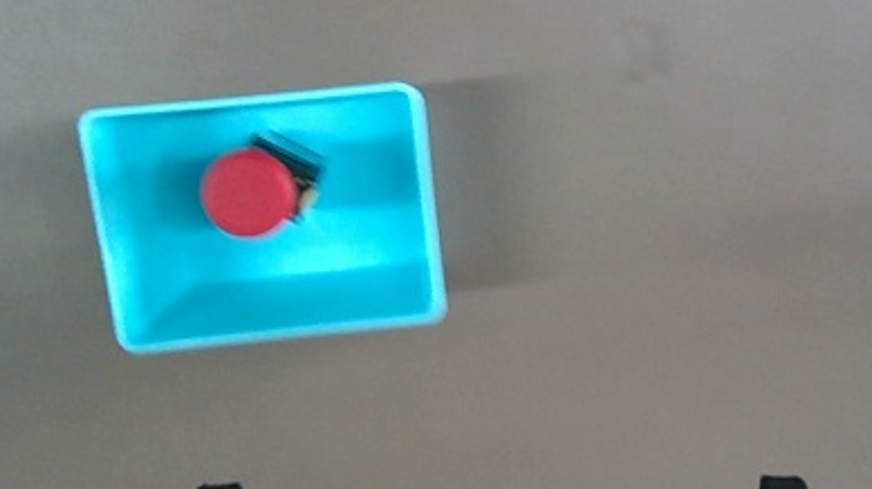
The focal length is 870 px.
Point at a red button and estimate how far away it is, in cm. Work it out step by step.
Location: (249, 187)
Opposite edges: (207, 214), (289, 173)
Size in the image = √((289 − 207)² + (214 − 173)²) = 92 px
Physical size ≈ 3.8 cm
Depth = focal length × physical size ÷ size in the image = 870 × 3.8 ÷ 92 = 35.9 cm
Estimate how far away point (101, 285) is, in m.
0.452
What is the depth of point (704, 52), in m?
0.459
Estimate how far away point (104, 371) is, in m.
0.460
